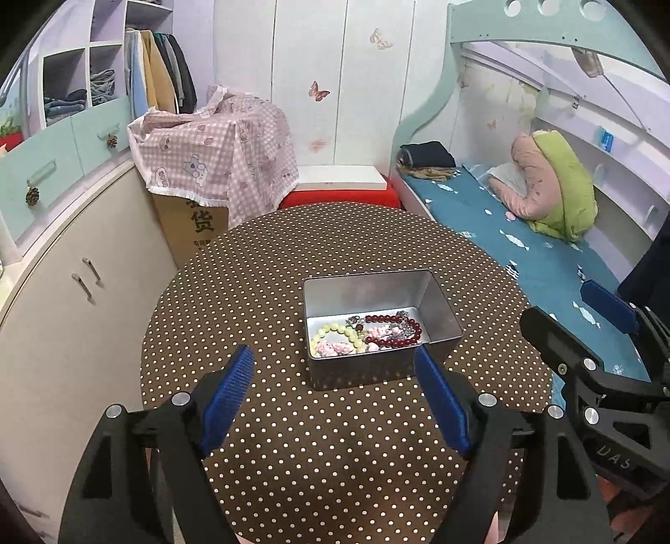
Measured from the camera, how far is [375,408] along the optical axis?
0.765 feet

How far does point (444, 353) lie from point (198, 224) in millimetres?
1065

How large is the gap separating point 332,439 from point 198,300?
251 mm

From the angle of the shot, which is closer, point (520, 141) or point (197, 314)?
point (197, 314)

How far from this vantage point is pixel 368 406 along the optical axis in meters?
0.234

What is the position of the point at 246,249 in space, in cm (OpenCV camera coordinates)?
(-14.6, -5.1, 40.5)

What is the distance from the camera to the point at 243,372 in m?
0.100

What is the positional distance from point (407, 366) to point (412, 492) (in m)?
0.126

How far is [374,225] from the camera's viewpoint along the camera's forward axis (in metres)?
0.467

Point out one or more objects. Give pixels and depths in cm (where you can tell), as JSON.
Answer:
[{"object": "rectangular silver metal tin", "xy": [379, 331], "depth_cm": 29.4}, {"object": "teal patterned sheet", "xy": [540, 260], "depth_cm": 91.3}, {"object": "pale yellow-green bead bracelet", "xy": [337, 335]}]

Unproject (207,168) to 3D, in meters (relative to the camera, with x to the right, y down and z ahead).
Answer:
(-0.453, -0.396, 0.775)

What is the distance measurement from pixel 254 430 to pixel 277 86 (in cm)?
162.6

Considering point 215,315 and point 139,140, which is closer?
point 215,315

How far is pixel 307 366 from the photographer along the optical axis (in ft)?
0.871

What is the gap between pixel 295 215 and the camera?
484mm

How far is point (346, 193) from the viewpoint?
4.537ft

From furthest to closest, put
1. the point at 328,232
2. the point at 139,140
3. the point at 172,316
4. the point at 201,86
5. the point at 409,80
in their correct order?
1. the point at 409,80
2. the point at 201,86
3. the point at 139,140
4. the point at 328,232
5. the point at 172,316

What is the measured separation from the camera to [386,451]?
0.657 ft
